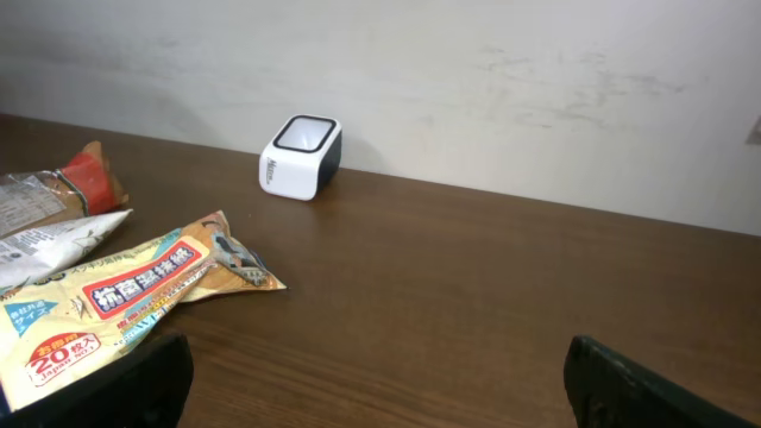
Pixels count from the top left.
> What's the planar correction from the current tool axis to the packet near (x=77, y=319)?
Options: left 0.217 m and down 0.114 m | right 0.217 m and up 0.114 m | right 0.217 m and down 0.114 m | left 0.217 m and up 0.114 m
left 0.217 m and down 0.114 m
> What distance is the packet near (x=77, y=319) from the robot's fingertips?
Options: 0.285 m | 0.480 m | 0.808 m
0.285 m
